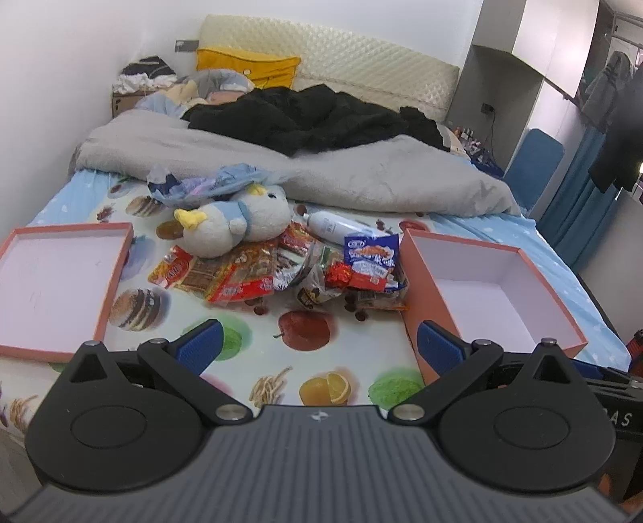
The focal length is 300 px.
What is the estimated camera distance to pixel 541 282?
1.779 feet

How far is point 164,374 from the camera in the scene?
71mm

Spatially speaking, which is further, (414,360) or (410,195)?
(410,195)

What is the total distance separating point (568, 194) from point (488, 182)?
1832mm

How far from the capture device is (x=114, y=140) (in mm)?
703

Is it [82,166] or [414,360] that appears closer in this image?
[414,360]

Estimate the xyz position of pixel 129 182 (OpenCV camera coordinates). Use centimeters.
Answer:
(-52.7, -19.1, 68.7)

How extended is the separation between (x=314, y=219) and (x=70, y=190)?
69.7cm

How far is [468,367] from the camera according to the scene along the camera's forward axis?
0.08 meters

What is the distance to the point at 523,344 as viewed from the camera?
1.737 feet

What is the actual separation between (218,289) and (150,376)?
42.2 cm

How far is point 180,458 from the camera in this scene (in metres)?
0.04

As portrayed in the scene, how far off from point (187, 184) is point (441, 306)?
54.5 cm

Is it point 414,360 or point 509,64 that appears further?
point 509,64

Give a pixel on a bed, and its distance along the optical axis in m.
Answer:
(249, 378), 0.380 m

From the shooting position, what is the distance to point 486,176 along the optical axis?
0.95m

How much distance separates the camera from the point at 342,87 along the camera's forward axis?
1.81 meters

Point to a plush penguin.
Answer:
(233, 225)

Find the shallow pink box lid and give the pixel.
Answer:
[52,282]

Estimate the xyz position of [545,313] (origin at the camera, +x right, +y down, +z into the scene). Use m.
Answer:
(0.495, 0.135, 0.517)
